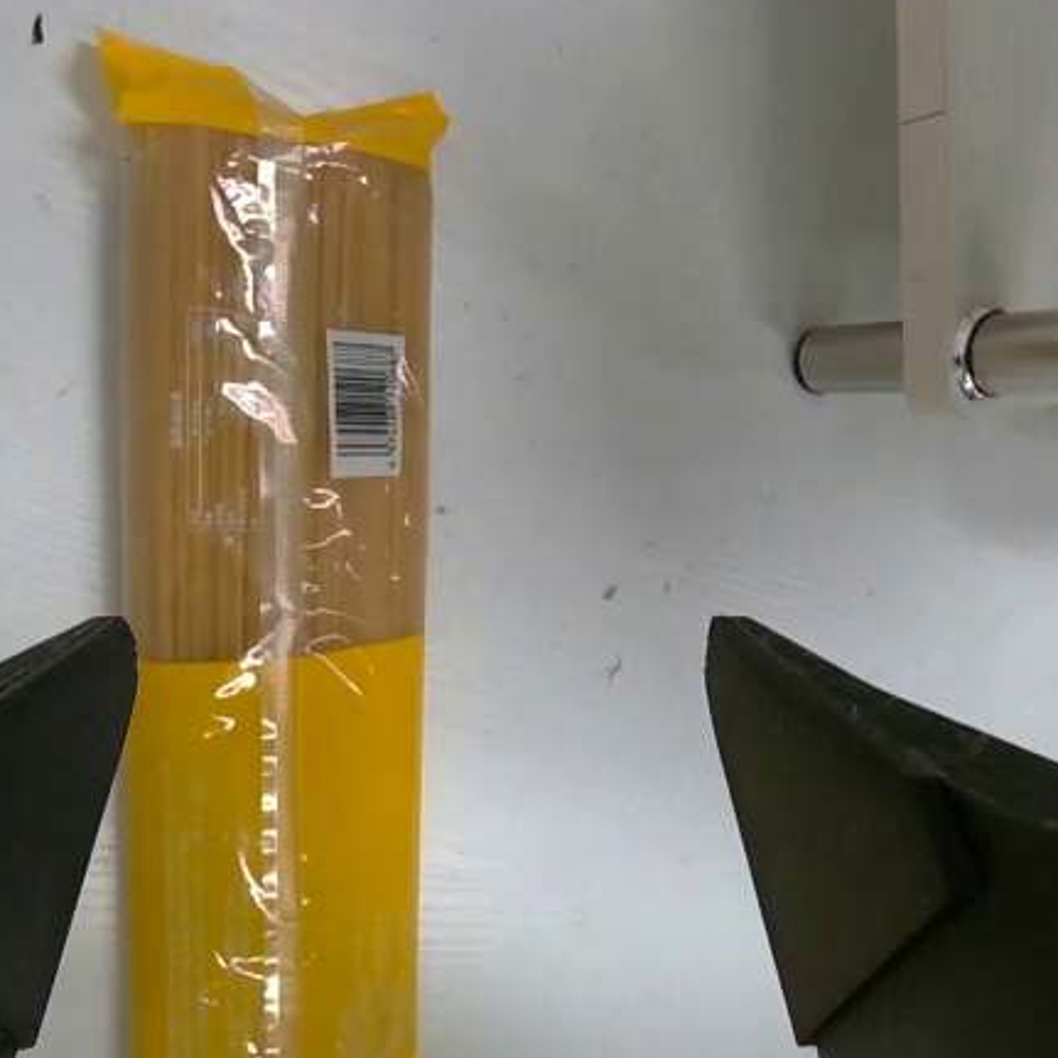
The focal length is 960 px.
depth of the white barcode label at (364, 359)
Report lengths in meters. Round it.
0.25
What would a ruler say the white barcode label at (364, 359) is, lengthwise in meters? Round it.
0.04
